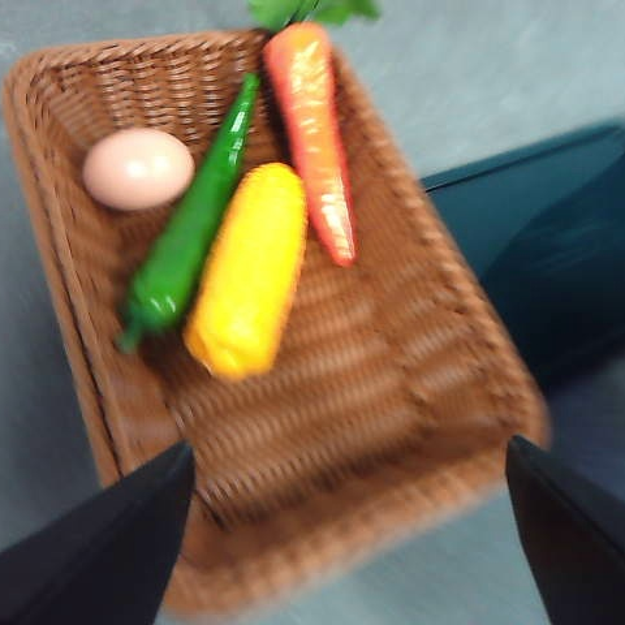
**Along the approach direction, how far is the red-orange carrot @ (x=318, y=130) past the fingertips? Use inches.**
approximately 10 in

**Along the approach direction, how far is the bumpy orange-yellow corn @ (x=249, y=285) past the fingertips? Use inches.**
approximately 7 in

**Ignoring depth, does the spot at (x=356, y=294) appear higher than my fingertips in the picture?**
yes

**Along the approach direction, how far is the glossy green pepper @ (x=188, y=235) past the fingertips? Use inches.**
approximately 8 in

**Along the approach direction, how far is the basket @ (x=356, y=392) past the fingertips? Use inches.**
approximately 8 in

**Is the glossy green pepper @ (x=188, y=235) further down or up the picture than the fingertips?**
up

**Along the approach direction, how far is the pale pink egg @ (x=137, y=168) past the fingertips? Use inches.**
approximately 9 in

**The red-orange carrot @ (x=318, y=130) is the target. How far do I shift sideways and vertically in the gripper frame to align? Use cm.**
left: 2 cm; up: 5 cm

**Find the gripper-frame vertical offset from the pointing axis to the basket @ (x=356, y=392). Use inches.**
down: 3 in

